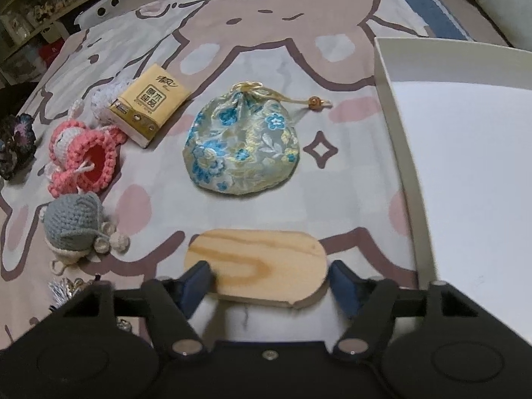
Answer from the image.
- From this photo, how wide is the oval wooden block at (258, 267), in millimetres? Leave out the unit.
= 41
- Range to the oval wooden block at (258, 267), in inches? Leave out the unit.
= 5.9
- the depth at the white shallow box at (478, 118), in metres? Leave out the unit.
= 0.200
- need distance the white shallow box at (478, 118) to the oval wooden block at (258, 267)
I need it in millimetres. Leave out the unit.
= 228
